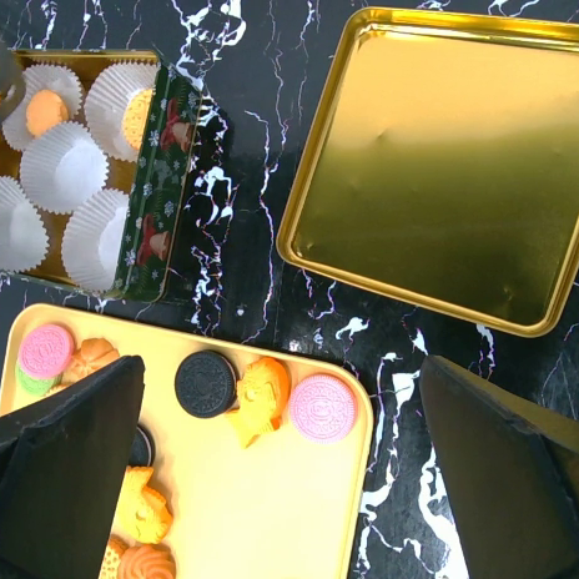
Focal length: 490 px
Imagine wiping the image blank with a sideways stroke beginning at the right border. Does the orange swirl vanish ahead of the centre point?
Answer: No.
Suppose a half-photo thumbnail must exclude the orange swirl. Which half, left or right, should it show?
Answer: Right.
